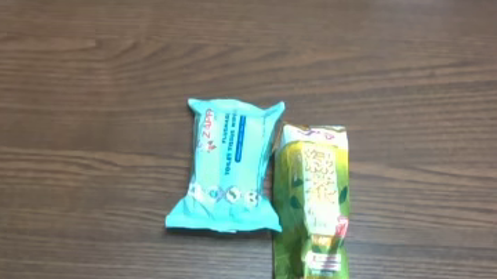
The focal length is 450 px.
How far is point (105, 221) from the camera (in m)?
0.360
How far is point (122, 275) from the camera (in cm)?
34.3
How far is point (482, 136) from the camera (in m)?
0.404
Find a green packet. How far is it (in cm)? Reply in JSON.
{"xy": [312, 194], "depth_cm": 32.1}
